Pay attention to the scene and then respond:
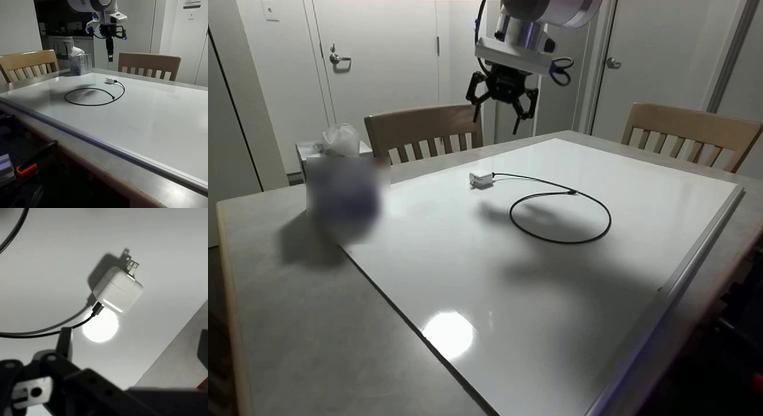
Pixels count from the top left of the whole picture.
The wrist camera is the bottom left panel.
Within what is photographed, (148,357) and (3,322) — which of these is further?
(148,357)

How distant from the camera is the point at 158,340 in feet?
1.161

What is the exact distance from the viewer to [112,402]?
0.079 metres

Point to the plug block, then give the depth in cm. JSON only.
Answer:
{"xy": [118, 290], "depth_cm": 26.9}

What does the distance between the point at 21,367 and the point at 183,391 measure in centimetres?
7.2

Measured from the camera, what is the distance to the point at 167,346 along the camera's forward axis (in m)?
0.363

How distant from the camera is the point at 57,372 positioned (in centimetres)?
10.4

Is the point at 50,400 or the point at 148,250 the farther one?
the point at 148,250

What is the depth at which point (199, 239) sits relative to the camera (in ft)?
0.986

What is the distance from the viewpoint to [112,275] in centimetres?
26.6

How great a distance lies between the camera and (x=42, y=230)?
0.819ft

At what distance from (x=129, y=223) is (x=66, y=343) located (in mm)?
191

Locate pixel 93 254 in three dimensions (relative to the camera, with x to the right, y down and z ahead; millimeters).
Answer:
(-13, -68, 274)

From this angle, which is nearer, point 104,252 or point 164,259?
point 104,252

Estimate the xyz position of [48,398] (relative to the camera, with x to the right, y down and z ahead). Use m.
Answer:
(-0.027, 0.042, 0.113)

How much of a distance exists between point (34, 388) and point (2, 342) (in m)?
0.205

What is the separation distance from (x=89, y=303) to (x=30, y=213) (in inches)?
4.85

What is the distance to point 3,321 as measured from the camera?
11.06 inches
